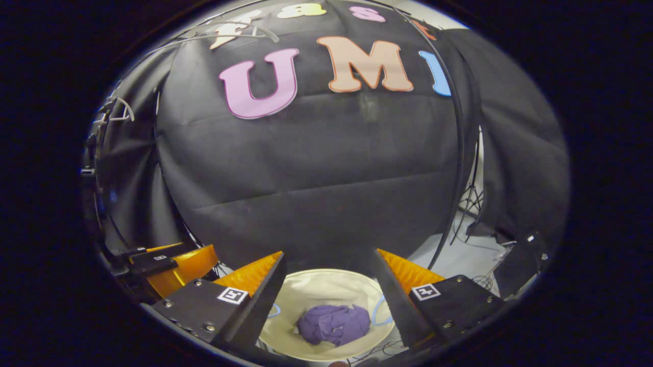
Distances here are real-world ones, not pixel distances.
How far is the spot at (351, 152) located from the spot at (431, 152)?
34 centimetres
Which has the larger distance to the camera, the spot at (356, 277) or the spot at (370, 191)?
the spot at (370, 191)
Compare the spot at (384, 221) with the spot at (325, 68): which one is closer to the camera?
the spot at (325, 68)
how far is it the spot at (356, 277) to the spot at (370, 191)
34 centimetres
Distance from camera: which is greater, the spot at (431, 152) or the spot at (438, 225)?
the spot at (438, 225)
